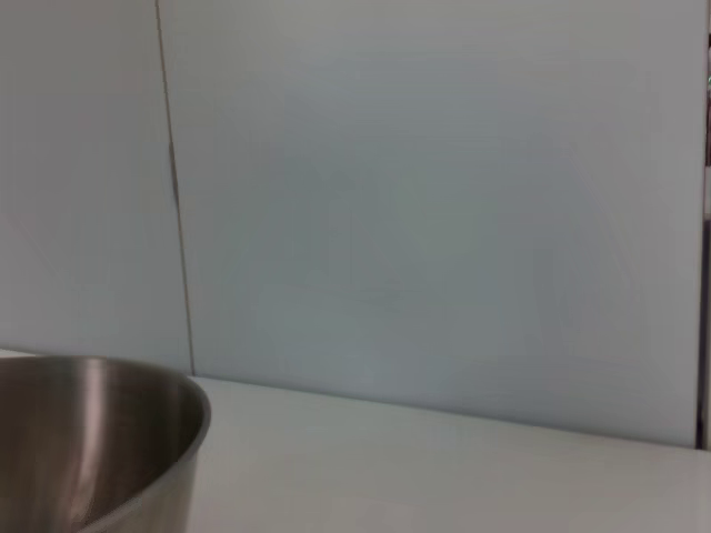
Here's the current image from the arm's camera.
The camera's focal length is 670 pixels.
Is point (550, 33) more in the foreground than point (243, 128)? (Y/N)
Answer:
Y
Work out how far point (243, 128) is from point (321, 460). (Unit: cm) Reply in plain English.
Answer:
That's roughly 26.0 cm.
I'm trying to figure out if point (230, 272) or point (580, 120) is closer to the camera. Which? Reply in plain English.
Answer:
Going with point (580, 120).
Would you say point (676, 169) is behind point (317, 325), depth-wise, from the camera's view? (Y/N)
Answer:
N
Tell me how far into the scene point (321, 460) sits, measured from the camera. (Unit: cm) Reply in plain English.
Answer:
It's 43.8 cm away.
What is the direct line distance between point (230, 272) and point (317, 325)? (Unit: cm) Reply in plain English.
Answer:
It comes to 9.1 cm.
